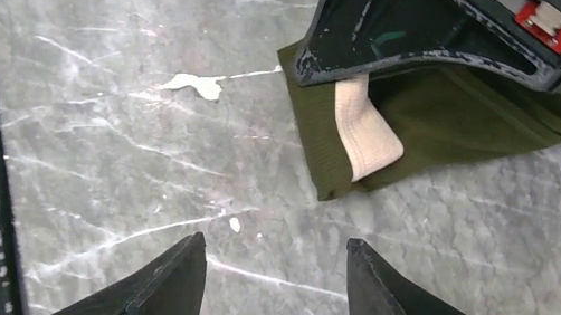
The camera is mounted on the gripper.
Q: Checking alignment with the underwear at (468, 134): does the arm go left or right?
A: right
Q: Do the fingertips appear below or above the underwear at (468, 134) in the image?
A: In the image, the fingertips are below the underwear at (468, 134).
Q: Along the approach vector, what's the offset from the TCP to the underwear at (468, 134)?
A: Something like 4.0 in.
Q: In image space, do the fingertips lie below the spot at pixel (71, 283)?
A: No.
